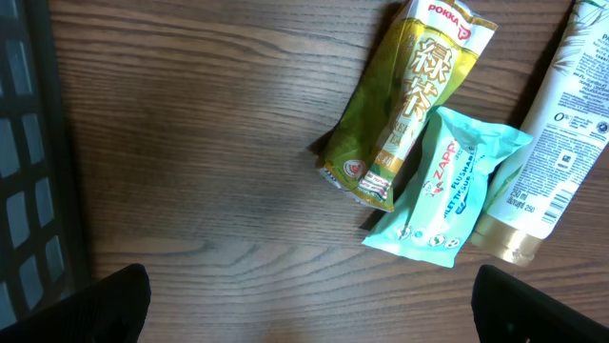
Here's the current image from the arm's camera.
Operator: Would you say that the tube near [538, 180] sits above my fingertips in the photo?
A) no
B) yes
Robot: B)
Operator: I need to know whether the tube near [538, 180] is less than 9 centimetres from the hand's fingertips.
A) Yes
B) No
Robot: B)
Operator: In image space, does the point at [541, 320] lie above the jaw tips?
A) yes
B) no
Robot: B)
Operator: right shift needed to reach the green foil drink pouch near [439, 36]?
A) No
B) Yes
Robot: B)
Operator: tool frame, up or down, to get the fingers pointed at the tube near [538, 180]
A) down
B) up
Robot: A)
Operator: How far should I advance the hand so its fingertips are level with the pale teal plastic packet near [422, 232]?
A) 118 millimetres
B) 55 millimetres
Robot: A)
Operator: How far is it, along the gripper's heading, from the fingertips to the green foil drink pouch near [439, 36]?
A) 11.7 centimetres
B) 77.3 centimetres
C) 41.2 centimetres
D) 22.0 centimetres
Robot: A)
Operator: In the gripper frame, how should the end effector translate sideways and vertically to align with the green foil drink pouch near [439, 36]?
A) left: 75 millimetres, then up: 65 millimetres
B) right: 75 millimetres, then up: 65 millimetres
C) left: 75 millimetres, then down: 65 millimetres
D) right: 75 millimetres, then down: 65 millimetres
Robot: B)
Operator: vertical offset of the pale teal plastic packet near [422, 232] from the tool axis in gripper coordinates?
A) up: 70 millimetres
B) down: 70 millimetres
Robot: B)
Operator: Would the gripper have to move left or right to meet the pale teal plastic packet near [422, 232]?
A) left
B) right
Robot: B)
